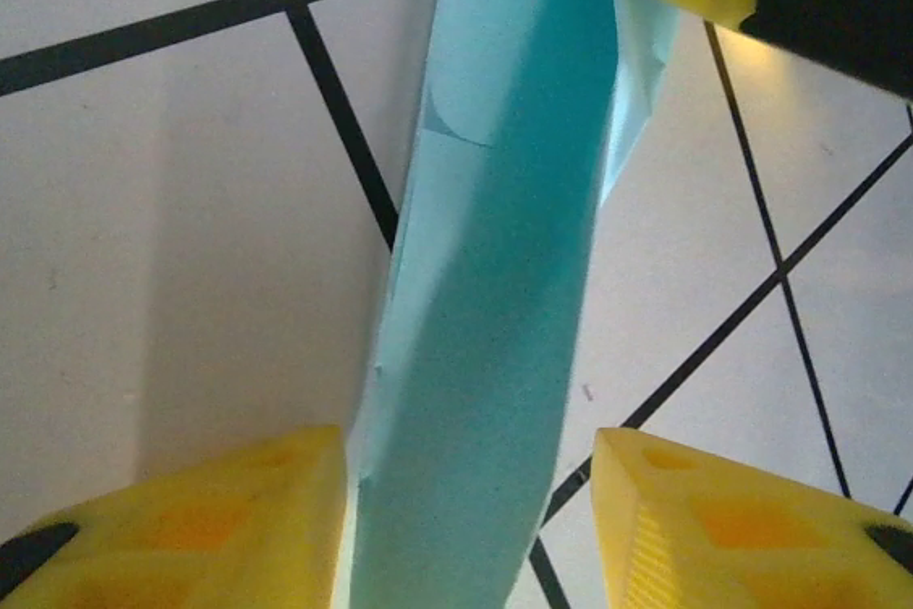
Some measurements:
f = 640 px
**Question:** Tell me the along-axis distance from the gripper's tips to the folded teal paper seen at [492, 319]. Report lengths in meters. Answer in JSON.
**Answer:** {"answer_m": 0.020}

